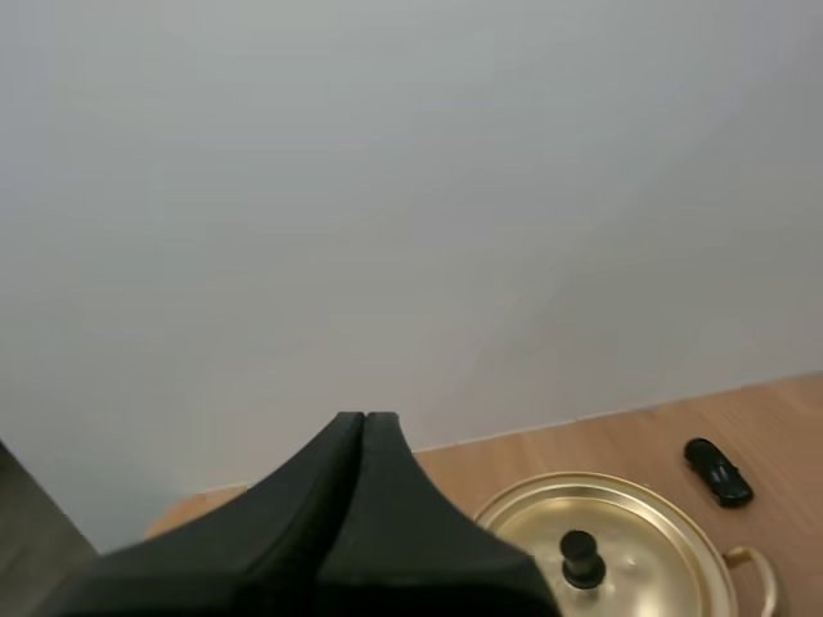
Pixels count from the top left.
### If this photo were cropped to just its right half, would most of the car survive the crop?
Yes

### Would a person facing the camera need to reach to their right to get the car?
No

